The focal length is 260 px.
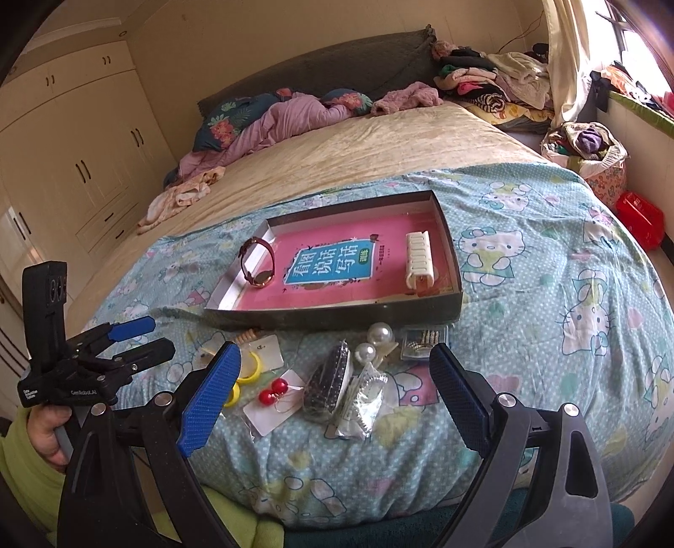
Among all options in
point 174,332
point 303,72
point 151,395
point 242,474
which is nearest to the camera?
point 242,474

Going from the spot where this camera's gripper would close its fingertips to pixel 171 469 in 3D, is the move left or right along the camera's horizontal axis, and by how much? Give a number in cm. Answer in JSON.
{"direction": "left", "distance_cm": 4.4}

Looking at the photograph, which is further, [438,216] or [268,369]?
[438,216]

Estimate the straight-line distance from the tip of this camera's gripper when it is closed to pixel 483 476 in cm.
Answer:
9.5

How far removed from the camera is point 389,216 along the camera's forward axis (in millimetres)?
406

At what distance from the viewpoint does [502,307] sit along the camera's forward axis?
222 millimetres

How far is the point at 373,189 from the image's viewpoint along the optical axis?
496mm

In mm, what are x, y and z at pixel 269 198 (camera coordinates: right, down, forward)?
(-172, -207, 650)

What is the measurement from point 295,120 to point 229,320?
4.699 feet

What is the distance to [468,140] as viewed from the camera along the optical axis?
2.075 feet

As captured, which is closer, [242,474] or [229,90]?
[242,474]

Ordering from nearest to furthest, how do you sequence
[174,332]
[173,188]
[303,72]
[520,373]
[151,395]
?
1. [520,373]
2. [151,395]
3. [174,332]
4. [173,188]
5. [303,72]

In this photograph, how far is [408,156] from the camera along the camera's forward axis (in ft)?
2.073

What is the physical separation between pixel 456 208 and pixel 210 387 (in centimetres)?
40.8

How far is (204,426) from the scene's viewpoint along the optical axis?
0.243 feet

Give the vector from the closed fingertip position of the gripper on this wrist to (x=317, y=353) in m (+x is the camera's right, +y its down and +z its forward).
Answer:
(-0.020, 0.044, 0.136)

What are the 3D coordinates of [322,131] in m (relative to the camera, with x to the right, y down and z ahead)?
(-0.064, -0.775, 1.231)

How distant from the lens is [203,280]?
43.7cm

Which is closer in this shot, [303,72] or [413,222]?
[413,222]

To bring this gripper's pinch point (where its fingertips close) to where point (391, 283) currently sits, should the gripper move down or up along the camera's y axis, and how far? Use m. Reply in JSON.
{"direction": "up", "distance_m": 0.029}

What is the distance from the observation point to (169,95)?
5.885 ft

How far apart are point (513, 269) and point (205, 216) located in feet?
2.620

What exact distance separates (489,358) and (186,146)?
310.0 centimetres

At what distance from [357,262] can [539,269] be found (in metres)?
0.236

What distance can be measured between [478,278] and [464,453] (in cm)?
18.5

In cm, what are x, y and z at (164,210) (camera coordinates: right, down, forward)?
(-80.3, -31.0, 100.1)

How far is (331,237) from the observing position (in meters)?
0.408
